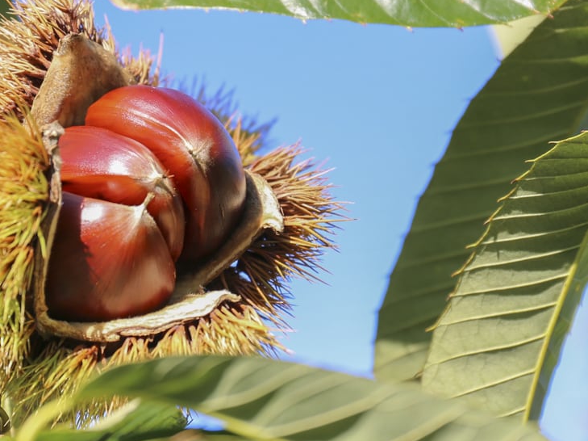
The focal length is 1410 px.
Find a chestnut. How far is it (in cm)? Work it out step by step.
Pixel: (182, 155)
Edges: (131, 87), (234, 225)
Apparent span = √((234 - 131)² + (225 - 87)²) = 172 px
Physical span ≈ 3.2 cm
Distance = focal length · physical span / apparent span = 1410 · 3.2 / 172 = 26.2 cm
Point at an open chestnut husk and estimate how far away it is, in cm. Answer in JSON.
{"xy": [95, 216], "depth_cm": 25.3}
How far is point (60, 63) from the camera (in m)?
0.271
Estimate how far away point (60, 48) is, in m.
0.271
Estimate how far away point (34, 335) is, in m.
0.253
